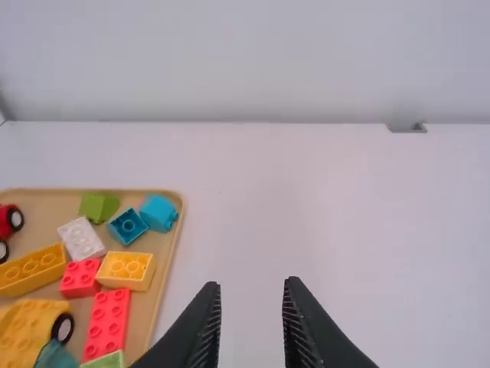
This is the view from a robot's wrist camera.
How far ahead, along the approach direction, is the white block @ (80, 239) from the gripper fingers?
20.5 cm
left shift needed to align gripper with the red block @ (108, 325)?
Yes
Robot self-check: advance 8.4 cm in gripper direction; still short of the red block @ (108, 325)?
Yes
